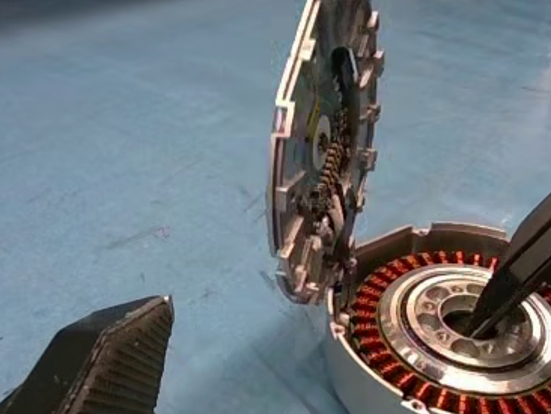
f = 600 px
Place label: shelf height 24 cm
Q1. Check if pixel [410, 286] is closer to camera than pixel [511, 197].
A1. Yep.

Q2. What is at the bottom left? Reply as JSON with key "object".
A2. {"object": "black ridged gripper finger"}

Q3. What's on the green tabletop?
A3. The surface is blue, not green; an opened motor-like device is on it.

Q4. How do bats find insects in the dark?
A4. Many bats use echolocation, making calls and listening for the echoes.

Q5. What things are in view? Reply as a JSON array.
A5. ["opened motor-like device", "raised round cover", "copper coils", "metal ring", "black gripper fingers", "blue surface"]

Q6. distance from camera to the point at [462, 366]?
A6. 16.8 centimeters.

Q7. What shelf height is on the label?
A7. The label gives a shelf height of 24 cm.

